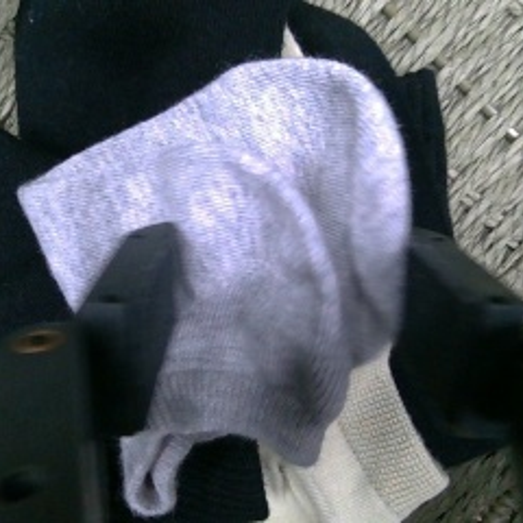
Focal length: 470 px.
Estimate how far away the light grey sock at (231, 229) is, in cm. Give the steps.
Actual span ≈ 8.1 cm
Opposite edges: (186, 101), (314, 461)
Apparent span = √((314 − 186)² + (461 − 101)²) = 382 px
Depth = focal length × actual span / apparent span = 470 × 8.1 / 382 = 10.0 cm
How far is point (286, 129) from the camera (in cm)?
9.5
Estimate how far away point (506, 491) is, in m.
0.159
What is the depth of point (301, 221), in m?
0.089
